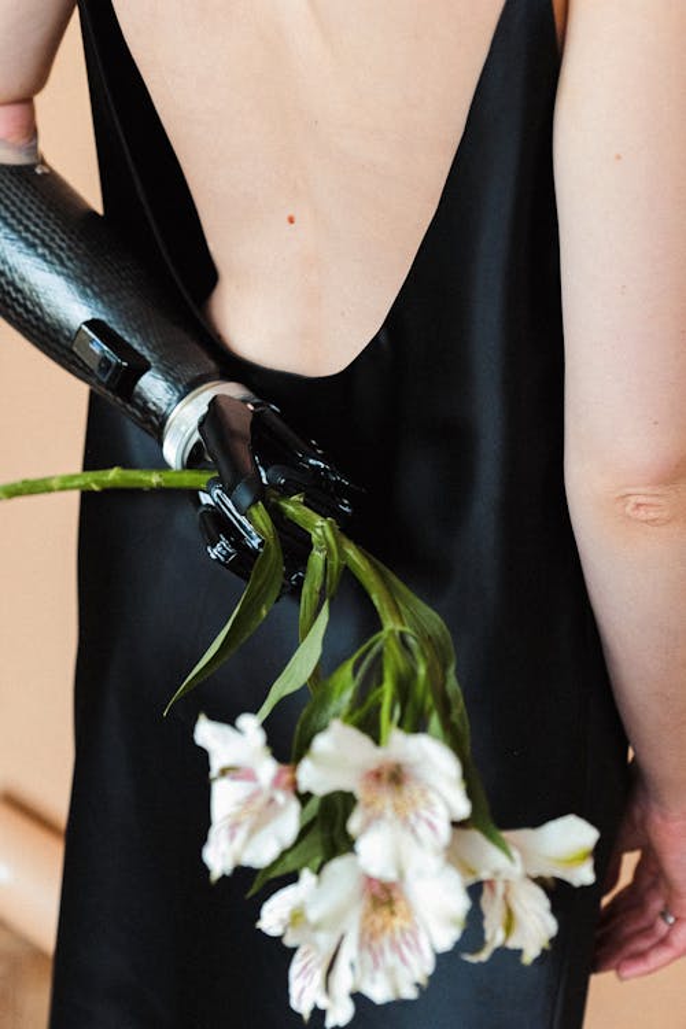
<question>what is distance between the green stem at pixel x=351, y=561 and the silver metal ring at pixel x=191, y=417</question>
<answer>22.8 cm</answer>
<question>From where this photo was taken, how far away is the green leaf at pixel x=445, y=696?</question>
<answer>96.7 cm</answer>
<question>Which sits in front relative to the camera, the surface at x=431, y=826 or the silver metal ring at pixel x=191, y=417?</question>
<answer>the surface at x=431, y=826</answer>
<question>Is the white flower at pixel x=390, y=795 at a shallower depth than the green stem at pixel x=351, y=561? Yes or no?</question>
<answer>yes</answer>
